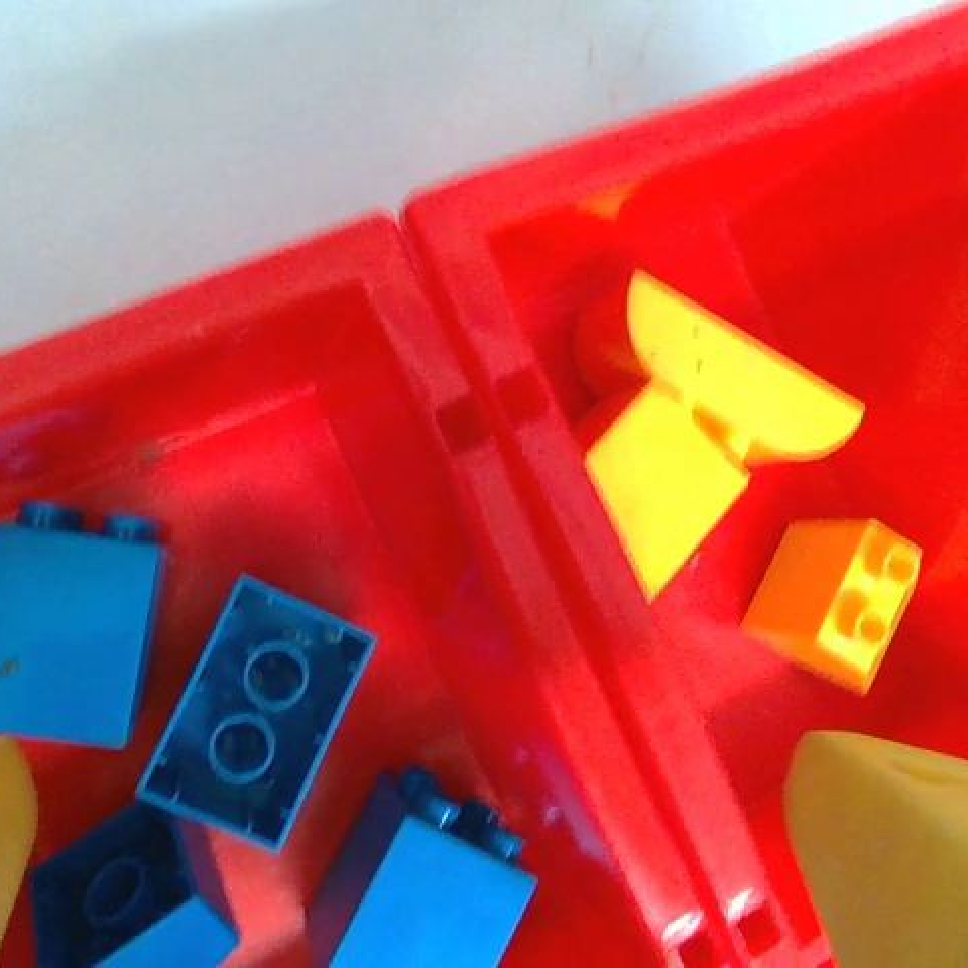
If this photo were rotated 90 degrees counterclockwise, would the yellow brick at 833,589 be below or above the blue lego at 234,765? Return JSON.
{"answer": "above"}
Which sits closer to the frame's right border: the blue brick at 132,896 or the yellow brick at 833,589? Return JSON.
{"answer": "the yellow brick"}
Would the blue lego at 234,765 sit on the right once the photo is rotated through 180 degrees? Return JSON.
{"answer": "yes"}
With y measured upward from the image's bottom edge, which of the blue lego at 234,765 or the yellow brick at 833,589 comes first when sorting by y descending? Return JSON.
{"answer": "the yellow brick"}
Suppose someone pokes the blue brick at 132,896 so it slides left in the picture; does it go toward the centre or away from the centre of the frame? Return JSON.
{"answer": "away from the centre"}
